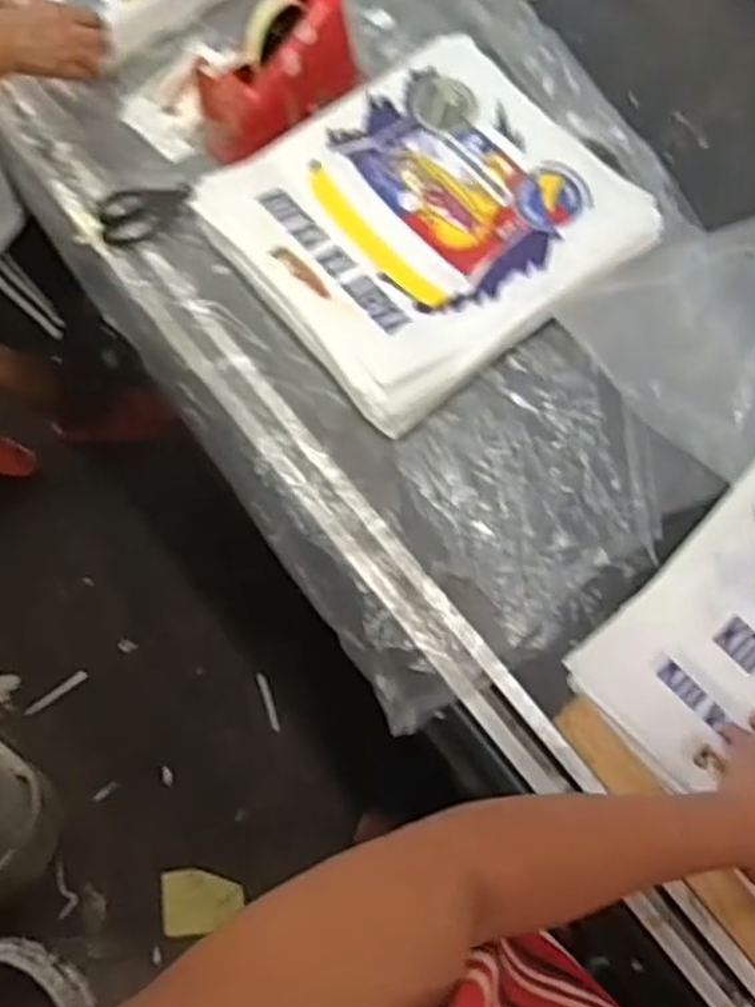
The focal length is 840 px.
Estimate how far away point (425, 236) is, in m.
0.88
